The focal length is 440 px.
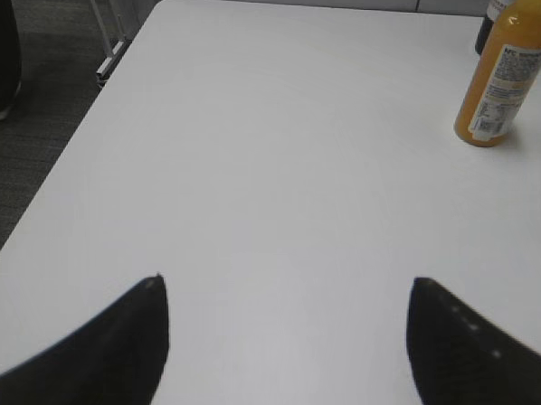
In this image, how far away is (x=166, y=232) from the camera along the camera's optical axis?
0.431 meters

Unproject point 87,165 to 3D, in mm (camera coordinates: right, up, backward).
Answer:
(-201, 40, -494)

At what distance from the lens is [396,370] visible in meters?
0.339

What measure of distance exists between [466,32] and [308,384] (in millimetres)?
529

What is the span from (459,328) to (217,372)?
0.287 metres

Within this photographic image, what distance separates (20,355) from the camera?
363 mm

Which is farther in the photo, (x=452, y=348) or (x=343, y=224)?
(x=343, y=224)

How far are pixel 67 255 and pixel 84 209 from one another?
0.178 feet

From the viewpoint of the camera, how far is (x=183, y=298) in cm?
38.6

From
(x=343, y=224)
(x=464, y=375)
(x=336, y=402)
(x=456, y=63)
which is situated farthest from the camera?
(x=456, y=63)

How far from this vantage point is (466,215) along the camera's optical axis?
42.3cm

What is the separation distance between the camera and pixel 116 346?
8.9 centimetres

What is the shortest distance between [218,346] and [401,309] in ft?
0.499

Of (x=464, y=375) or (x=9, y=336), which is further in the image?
(x=9, y=336)

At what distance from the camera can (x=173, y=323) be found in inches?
14.66

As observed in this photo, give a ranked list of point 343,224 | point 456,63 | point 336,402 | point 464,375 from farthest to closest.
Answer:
point 456,63 > point 343,224 > point 336,402 > point 464,375

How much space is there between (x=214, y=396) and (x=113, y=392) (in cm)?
26.9

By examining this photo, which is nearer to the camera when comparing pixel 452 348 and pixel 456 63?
pixel 452 348

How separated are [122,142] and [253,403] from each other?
32.6 centimetres

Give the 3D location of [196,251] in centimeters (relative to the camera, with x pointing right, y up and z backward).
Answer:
(-6.8, -4.6, -41.5)

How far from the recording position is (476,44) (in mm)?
595

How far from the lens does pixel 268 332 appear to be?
0.363 metres

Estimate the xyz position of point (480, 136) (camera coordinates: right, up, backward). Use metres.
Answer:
(0.223, 0.070, -0.468)
